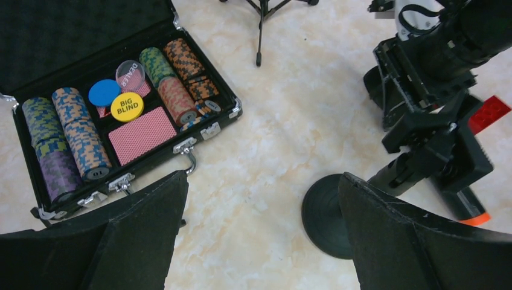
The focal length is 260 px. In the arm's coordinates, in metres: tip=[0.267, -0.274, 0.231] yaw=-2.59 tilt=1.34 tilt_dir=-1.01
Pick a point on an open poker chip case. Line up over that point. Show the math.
Open poker chip case: pixel (211, 130)
Spot straight below the gripper: (268, 234)
Gap right in the picture ≈ -0.077 m
Gap up in the picture ≈ 0.136 m
Picture right, in the arm's axes = (cos(yaw), sin(yaw)) = (cos(-2.59), sin(-2.59)) = (-0.852, -0.524)
Picture up, in the arm's axes = (-sin(yaw), cos(yaw)) = (0.524, -0.852)
Move = gap right * picture right + gap up * picture up = -0.077 * (-0.852, -0.524) + 0.136 * (0.524, -0.852) = (0.137, -0.076) m
New position = tip + move = (0.267, -0.274) + (0.137, -0.076) = (0.404, -0.350) m
Length of the move = sqrt(0.137^2 + (-0.076)^2) = 0.157 m
Lined up before moving (within 0.02 m)? 0.157 >= 0.02, so no
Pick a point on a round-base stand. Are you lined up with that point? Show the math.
Round-base stand: pixel (320, 211)
Spot straight below the gripper: (268, 234)
Gap right in the picture ≈ 0.068 m
Gap up in the picture ≈ 0.026 m
Picture right, in the arm's axes = (cos(yaw), sin(yaw)) = (cos(-2.59), sin(-2.59)) = (-0.852, -0.524)
Picture up, in the arm's axes = (-sin(yaw), cos(yaw)) = (0.524, -0.852)
Move = gap right * picture right + gap up * picture up = 0.068 * (-0.852, -0.524) + 0.026 * (0.524, -0.852) = (-0.044, -0.058) m
New position = tip + move = (0.267, -0.274) + (-0.044, -0.058) = (0.223, -0.332) m
Length of the move = sqrt((-0.044)^2 + (-0.058)^2) = 0.073 m
Lined up (within 0.02 m)? 0.073 >= 0.02, so no
